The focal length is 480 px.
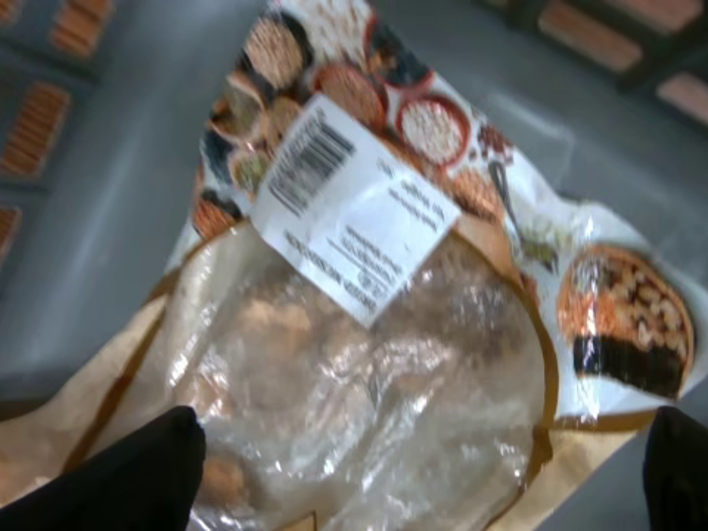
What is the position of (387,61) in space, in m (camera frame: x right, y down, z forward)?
(0.010, -0.058, 0.136)

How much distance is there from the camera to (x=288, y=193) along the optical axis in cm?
13.6

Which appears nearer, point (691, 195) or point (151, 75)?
point (691, 195)

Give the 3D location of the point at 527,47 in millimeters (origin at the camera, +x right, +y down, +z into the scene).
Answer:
(50, -63, 133)

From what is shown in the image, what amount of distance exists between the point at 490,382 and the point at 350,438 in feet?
0.14

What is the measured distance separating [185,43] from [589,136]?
12.8 centimetres

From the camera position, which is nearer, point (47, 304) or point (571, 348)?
point (571, 348)

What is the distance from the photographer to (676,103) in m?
0.12

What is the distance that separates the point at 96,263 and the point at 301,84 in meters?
0.09

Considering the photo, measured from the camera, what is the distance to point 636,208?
5.47 inches

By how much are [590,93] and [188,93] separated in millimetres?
123

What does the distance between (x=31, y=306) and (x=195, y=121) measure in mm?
79

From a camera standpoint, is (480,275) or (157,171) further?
(157,171)

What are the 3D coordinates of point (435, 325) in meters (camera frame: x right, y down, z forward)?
(0.024, 0.017, 0.138)

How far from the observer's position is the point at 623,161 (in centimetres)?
13.7

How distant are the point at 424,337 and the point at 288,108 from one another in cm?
7.6

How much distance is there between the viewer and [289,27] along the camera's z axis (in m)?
0.14

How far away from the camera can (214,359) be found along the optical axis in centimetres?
14.1

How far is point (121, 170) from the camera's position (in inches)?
6.29

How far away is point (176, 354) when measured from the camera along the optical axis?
144 mm

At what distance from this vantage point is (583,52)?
0.12 metres
